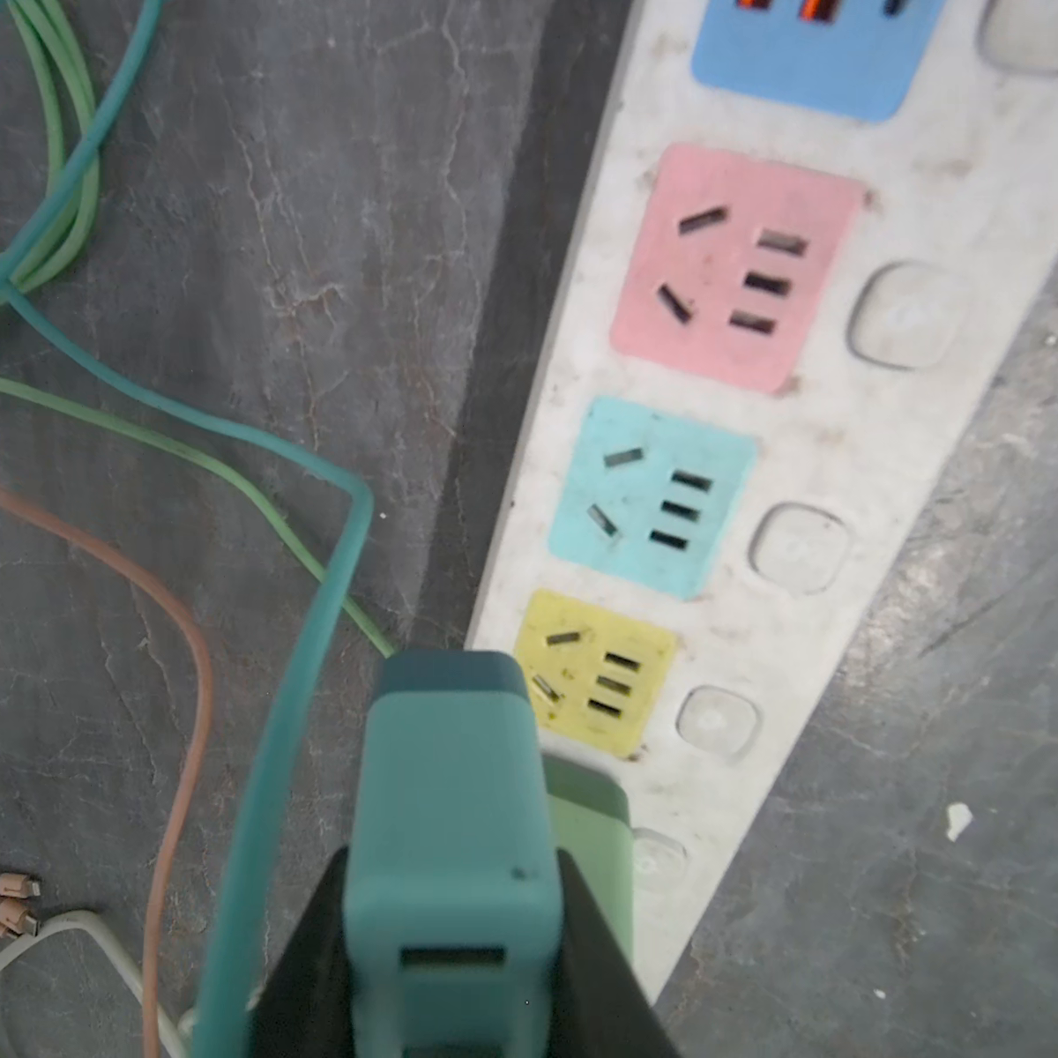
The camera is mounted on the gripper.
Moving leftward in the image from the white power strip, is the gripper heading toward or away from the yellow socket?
toward

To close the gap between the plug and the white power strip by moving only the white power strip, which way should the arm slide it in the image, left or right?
left

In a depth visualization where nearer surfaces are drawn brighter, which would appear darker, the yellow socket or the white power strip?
the yellow socket

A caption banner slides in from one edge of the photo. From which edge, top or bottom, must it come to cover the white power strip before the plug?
top

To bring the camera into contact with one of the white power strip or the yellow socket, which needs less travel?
the white power strip

